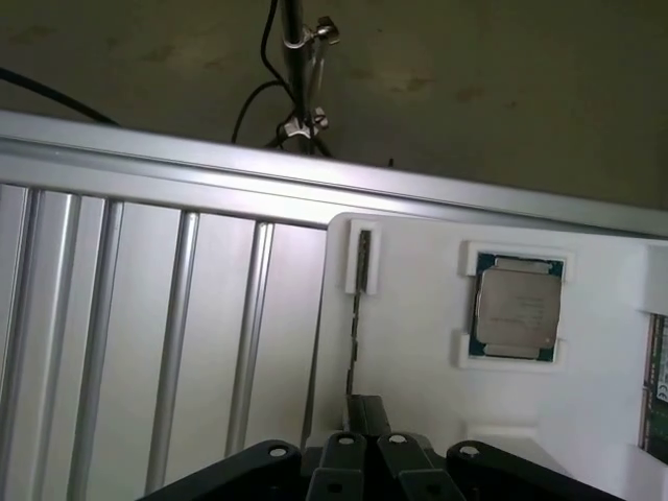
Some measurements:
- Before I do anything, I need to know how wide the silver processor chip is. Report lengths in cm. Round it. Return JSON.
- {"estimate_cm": 4}
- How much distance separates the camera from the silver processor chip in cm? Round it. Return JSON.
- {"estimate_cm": 21}
